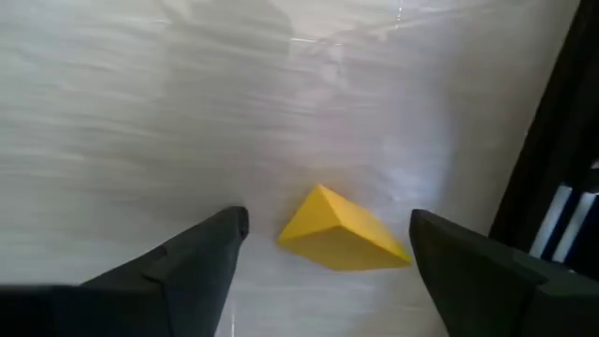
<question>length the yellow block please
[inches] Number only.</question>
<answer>1.6</answer>
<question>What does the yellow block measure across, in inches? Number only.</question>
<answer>1.0</answer>
